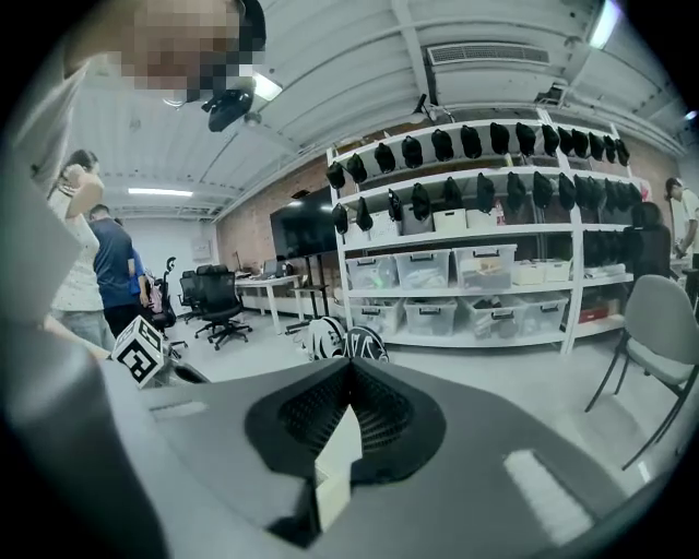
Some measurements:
The real-world distance between the spot at <447, 159> and the spot at <354, 171> is approximately 0.71 meters.
As far as I can tell, the spot at <354, 171> is 1.20 meters from the camera.
Seen from the camera, the spot at <214, 322> lies at a depth of 2.19 meters.
Between the spot at <237, 281> and the spot at <357, 128>, the lens is nearest to the spot at <357, 128>.
The real-world distance between the spot at <262, 316> and the spot at <357, 128> is approximately 3.43 meters.
